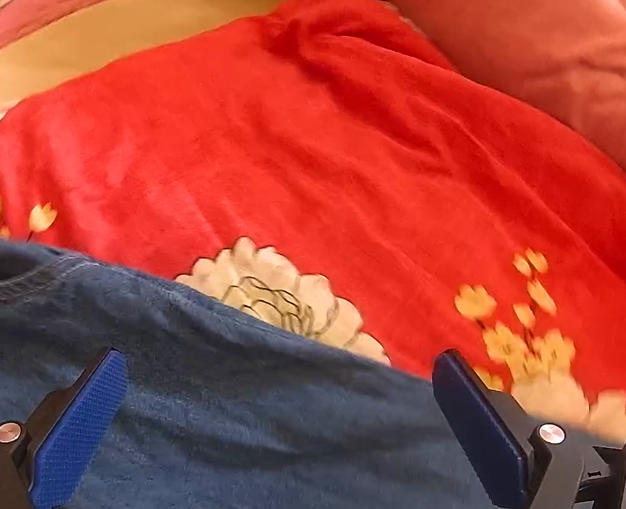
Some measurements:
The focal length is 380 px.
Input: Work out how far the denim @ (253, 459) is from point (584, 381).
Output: 18.7 centimetres
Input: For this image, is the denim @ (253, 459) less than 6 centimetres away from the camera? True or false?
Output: false
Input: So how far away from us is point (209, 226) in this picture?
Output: 19.2 centimetres
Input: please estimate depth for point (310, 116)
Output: 26.3 centimetres
